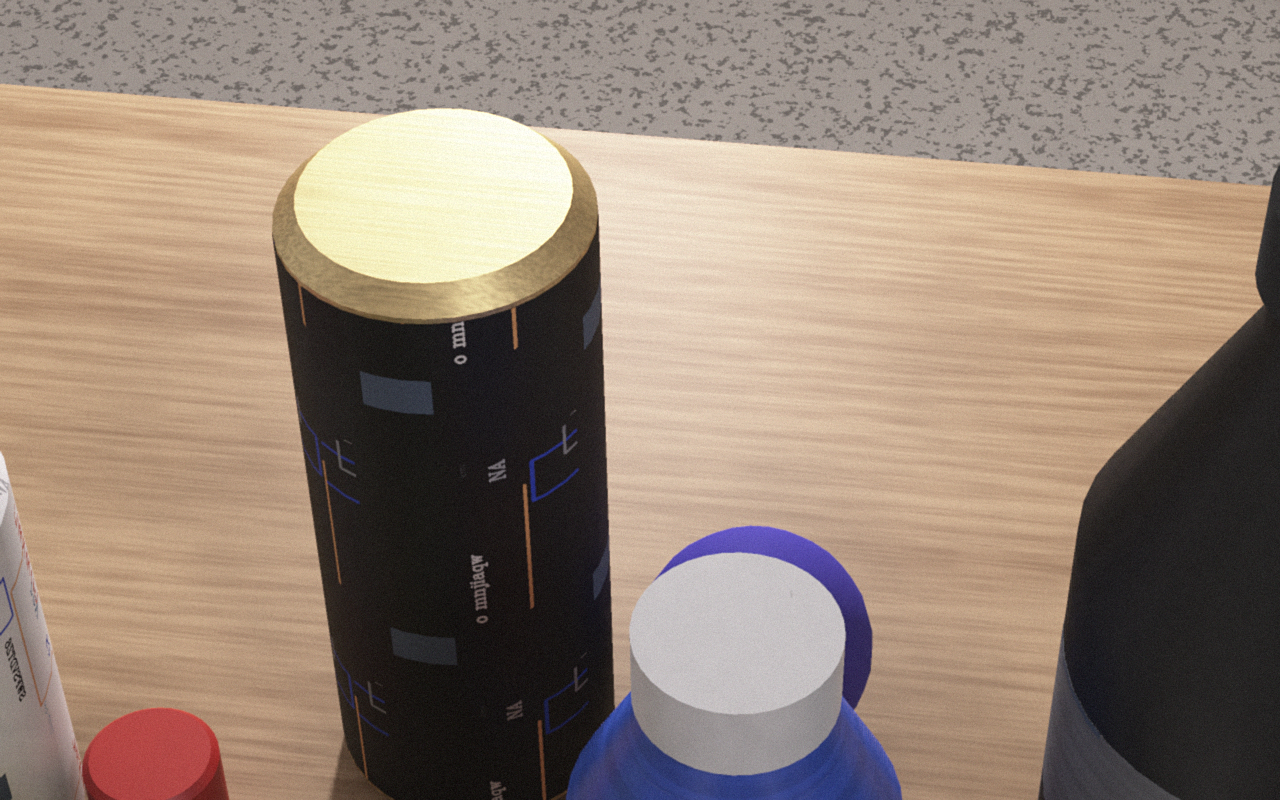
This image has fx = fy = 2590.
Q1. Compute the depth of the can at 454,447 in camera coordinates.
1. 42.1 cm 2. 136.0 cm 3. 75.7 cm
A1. 1

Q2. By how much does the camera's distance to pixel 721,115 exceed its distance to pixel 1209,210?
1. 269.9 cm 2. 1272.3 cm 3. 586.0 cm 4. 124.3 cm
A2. 4

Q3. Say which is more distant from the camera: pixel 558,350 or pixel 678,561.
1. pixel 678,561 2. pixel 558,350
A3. 1

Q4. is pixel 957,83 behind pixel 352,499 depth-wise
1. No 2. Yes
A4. 2

